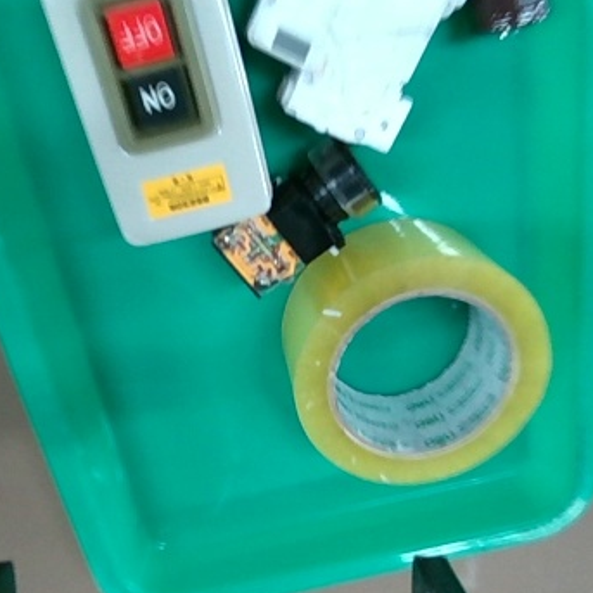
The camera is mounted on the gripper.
With the tape as reference, pick right or left: where is the black push button in the image?
1) right
2) left
2
Please say which way the green tray at (x=203, y=500) must be moved horizontally for it to be centred in this photo.
1) left
2) right
2
As seen in this image, should the gripper go up or down to move away from the black push button?
1) down
2) up
1
Considering only the image's vertical axis, to reach the black push button, which way does the green tray at (x=203, y=500) need to move?
1) up
2) down
1
